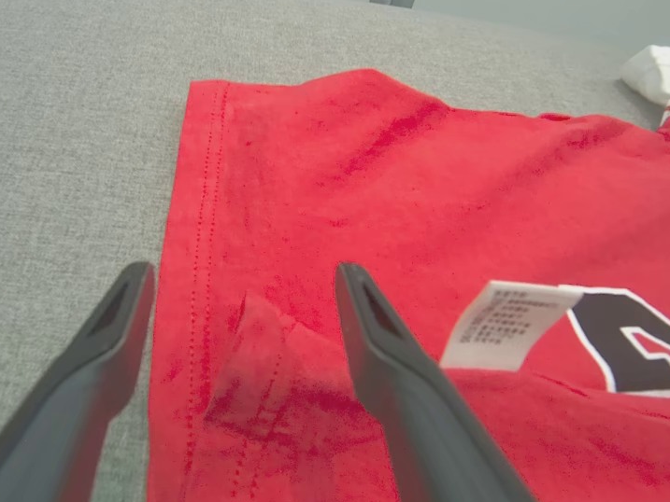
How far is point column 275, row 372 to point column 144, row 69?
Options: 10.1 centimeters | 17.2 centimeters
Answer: 17.2 centimeters
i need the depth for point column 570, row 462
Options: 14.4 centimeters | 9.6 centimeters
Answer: 14.4 centimeters
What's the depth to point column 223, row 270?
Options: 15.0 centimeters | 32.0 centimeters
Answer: 15.0 centimeters
